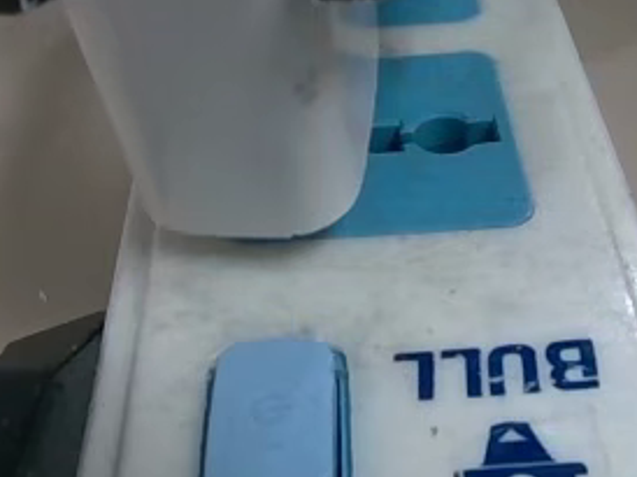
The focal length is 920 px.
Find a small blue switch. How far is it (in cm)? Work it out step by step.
Location: (273, 443)
Edges: (205, 437), (342, 437)
Apparent size = 342 - 205 = 137 px
Actual size ≈ 1.1 cm
Depth = focal length * actual size / apparent size = 920 * 1.1 / 137 = 7.4 cm
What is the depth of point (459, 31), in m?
0.119
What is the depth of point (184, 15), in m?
0.065
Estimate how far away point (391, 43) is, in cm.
11.7
